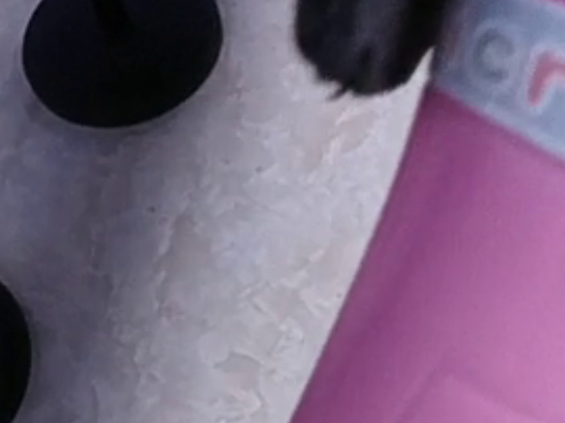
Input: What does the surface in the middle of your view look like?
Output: A pale, mottled, marbled surface.
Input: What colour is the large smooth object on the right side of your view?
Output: It is pink.
Input: If you stretched a string from the point at [94, 36] straight to the spot at pixel [493, 359], how long would it be? No need to be exact.
Output: A string stretched from the point at [94, 36] to the spot at pixel [493, 359] would measure 377 mm.
Input: Of the two, the spot at pixel [493, 359] and the point at [126, 5], which one is farther back?
Output: Seen from the camera, of the spot at pixel [493, 359] and the point at [126, 5] the further one is the point at [126, 5].
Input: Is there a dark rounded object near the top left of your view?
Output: Yes, there is.
Input: The point at [94, 36] closer than 200 mm to the lens?
Output: nope
